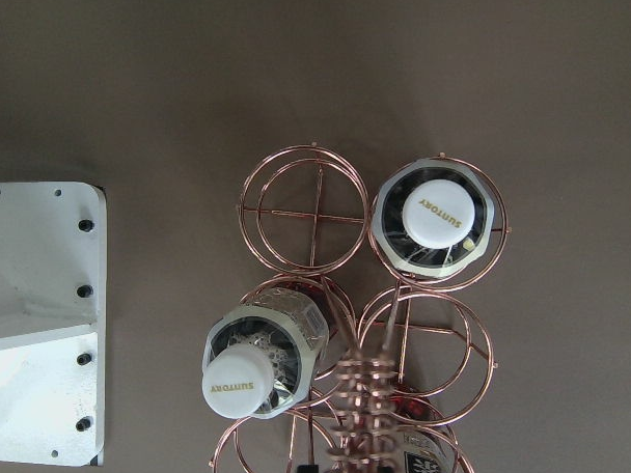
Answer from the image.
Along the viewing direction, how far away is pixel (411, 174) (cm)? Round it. 25 cm
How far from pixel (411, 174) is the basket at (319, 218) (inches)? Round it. 8 in
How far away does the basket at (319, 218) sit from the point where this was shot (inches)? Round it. 17 in
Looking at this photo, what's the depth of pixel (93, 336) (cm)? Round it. 44 cm
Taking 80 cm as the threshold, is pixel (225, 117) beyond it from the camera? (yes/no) no
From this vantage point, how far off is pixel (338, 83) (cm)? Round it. 43 cm
